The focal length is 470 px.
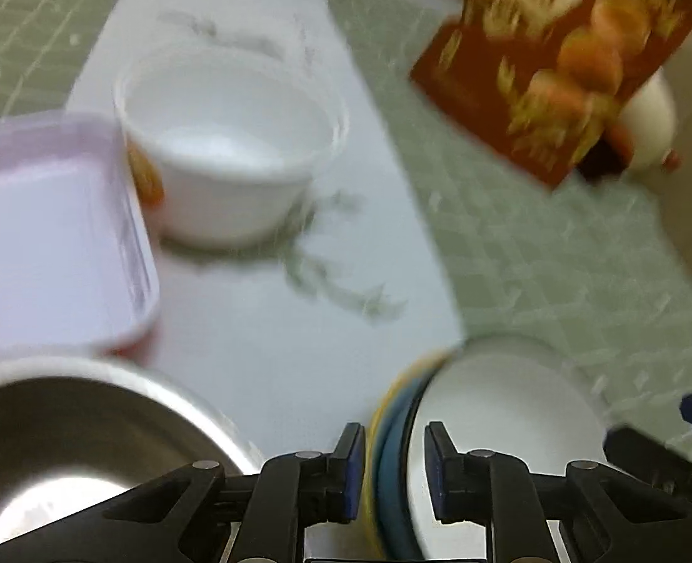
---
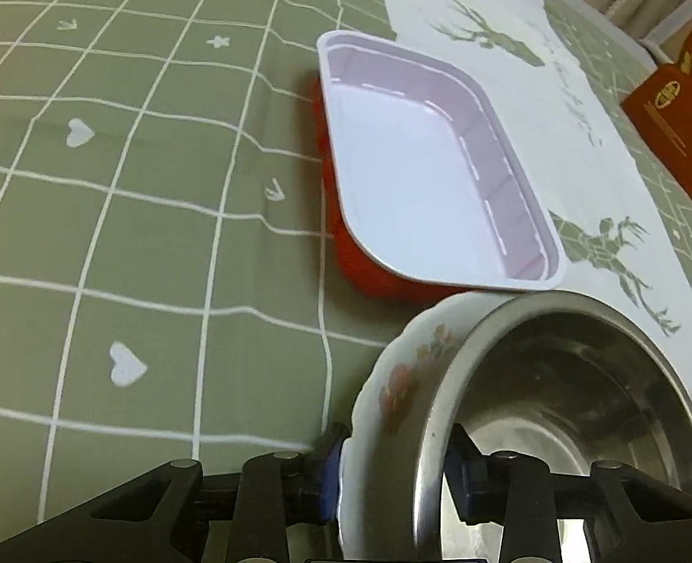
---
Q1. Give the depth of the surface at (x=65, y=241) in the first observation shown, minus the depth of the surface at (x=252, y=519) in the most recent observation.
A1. 6.6 in

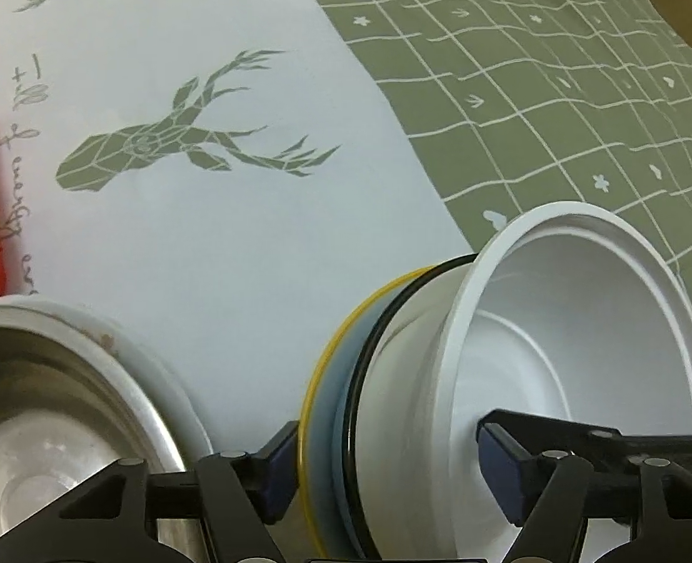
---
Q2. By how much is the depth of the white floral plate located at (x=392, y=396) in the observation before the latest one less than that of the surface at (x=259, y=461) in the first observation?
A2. 1.4 in

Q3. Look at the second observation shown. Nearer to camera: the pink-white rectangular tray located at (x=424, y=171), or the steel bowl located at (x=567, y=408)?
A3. the steel bowl

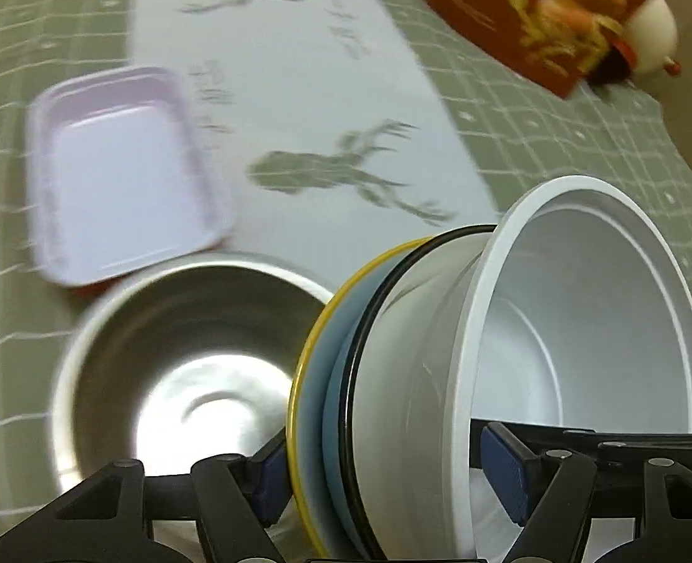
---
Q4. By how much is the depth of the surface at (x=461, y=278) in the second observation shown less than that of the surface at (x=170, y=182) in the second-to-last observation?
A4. 2.5 in

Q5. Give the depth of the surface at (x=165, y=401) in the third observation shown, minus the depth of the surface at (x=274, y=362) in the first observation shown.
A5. -3.9 in

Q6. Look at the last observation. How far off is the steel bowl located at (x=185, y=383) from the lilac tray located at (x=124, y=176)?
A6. 6.1 in

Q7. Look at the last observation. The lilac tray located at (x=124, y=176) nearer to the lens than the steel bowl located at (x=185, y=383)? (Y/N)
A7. N

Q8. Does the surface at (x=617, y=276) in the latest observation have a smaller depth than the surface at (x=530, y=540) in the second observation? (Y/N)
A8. N

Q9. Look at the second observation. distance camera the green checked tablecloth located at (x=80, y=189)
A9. 6.6 in

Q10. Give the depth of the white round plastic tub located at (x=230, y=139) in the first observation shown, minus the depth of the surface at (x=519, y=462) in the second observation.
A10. 9.8 in

